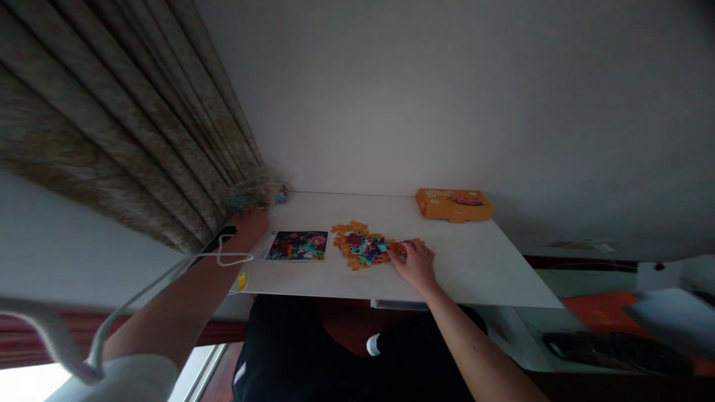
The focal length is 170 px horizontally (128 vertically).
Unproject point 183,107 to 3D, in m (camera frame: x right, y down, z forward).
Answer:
(-0.359, -0.263, 0.364)

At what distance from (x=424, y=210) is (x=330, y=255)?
1.194 feet

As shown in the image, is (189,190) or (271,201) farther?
(271,201)

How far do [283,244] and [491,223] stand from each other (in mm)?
676

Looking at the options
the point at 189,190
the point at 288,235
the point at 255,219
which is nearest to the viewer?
the point at 189,190

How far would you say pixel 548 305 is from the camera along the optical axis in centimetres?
40.5

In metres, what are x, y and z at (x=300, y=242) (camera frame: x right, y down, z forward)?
(-0.159, 0.157, 0.509)

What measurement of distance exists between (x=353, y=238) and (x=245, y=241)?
0.272m

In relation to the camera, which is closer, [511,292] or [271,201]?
[511,292]

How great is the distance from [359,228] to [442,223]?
0.281 metres

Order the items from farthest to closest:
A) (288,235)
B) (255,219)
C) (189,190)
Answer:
(288,235) > (255,219) > (189,190)

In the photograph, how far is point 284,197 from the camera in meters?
0.650

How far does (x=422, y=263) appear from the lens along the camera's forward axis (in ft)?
1.349

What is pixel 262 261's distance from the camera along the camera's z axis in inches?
18.21

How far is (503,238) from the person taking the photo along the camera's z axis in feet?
1.793

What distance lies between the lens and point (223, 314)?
47.0cm

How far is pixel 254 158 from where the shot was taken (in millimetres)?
567

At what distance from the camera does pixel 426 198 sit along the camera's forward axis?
0.611 metres

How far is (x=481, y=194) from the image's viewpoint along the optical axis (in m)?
0.646

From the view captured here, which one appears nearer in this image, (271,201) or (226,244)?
(226,244)

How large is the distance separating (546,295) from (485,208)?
0.327 meters

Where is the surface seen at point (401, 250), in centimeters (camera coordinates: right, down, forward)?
(13.2, 18.3, 48.8)

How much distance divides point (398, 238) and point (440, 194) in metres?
0.283
